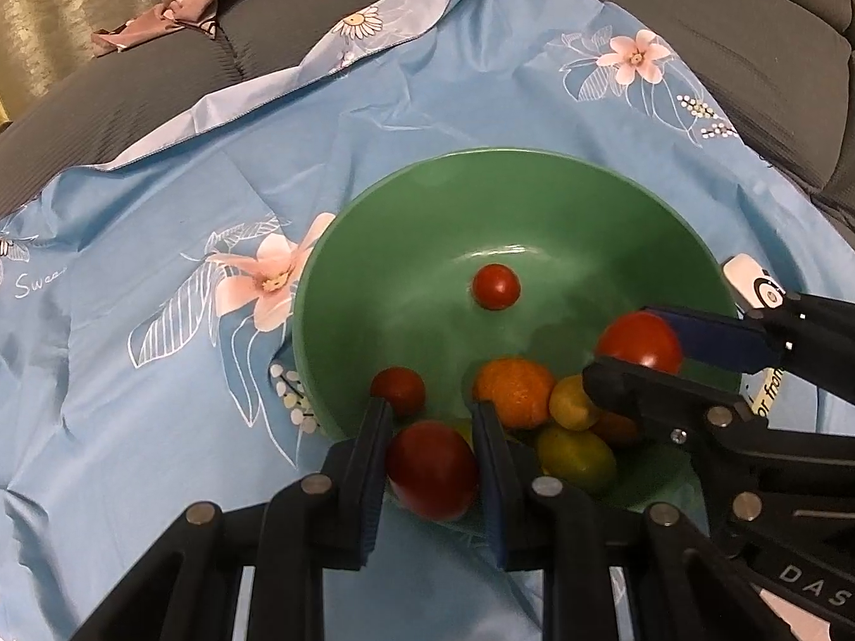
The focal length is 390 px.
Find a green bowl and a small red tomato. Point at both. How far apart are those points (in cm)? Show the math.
Green bowl: pixel (373, 255), depth ≈ 21.1 cm
Small red tomato: pixel (496, 287), depth ≈ 23.0 cm
Difference across the image ≈ 7.3 cm
Depth difference = 23.0 - 21.1 = 1.9 cm
Distance = sqrt(difference across the image^2 + depth difference^2) = sqrt(7.3^2 + 1.9^2) = 7.5 cm
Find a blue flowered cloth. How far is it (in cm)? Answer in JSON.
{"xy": [119, 344], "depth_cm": 20.8}
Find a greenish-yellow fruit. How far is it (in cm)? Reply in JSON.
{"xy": [576, 458], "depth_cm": 15.6}
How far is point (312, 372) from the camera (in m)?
0.146
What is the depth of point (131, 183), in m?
0.350
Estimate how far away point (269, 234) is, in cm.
28.2
